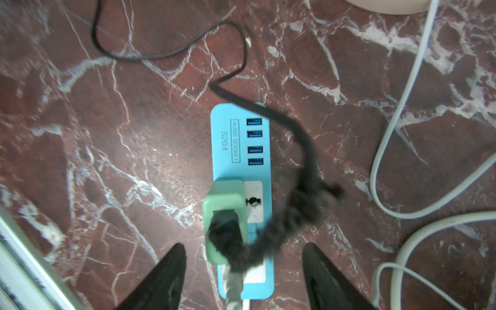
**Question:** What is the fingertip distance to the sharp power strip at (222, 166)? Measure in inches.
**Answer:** 2.7 inches

